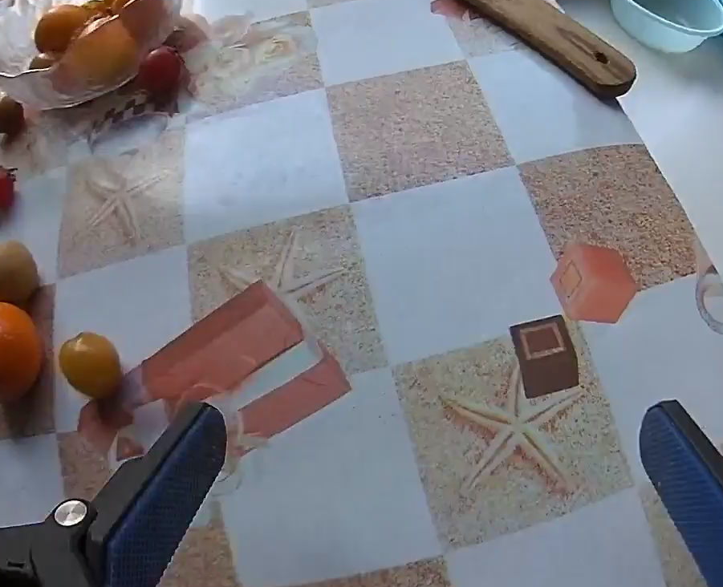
In this picture, how far from the camera is the spot at pixel (156, 288)?
A. 51.0 centimeters
B. 17.7 centimeters
C. 30.1 centimeters
-> B
In this picture, how far from the camera is the spot at pixel (284, 77)?
A. 10.5 centimeters
B. 21.1 centimeters
-> B
In this picture, how far from the camera is the spot at pixel (586, 350)?
A. 15.2 centimeters
B. 9.2 centimeters
C. 25.0 centimeters
-> A
